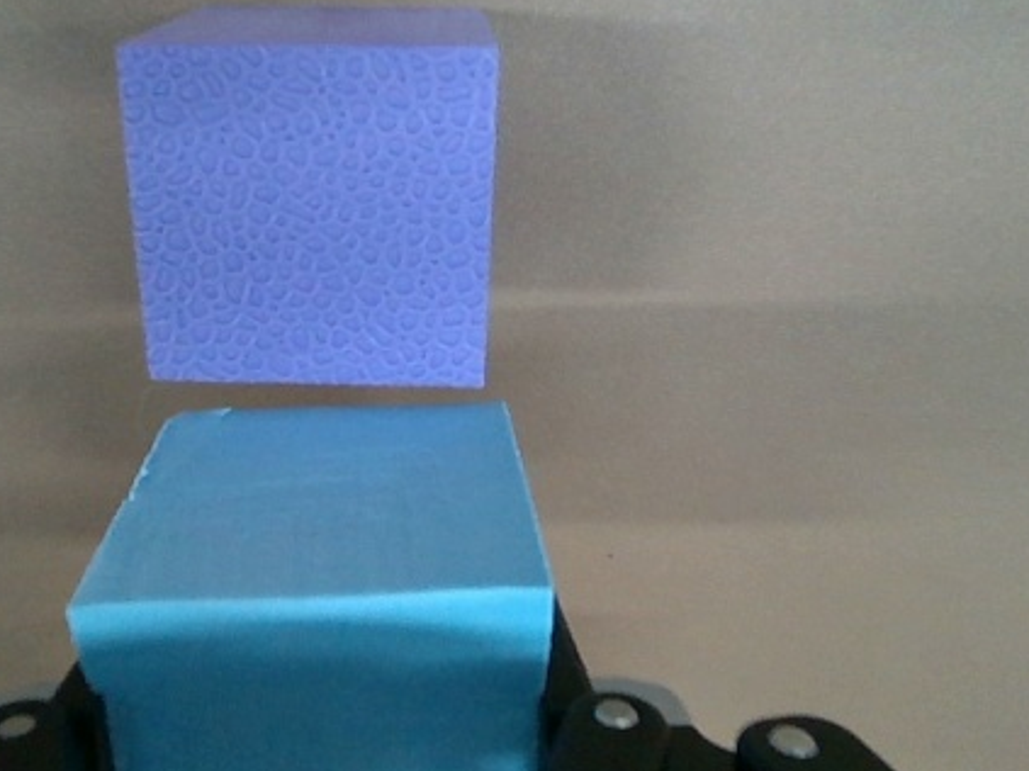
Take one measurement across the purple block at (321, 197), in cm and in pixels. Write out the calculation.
Physical size ≈ 6.3 cm
Opposite edges: (130, 194), (492, 200)
Size in the image = √((492 - 130)² + (200 - 194)²) = 362 px
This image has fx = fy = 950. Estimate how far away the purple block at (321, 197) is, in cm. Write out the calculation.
Distance from the camera = focal length · physical size / size in the image = 950 · 6.3 / 362 = 16.5 cm
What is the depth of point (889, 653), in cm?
27.0
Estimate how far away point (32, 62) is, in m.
0.215
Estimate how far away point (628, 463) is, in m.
0.249
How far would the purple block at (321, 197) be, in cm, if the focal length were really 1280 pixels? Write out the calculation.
Distance from the camera = focal length · physical size / size in the image = 1280 · 6.3 / 362 = 22.3 cm
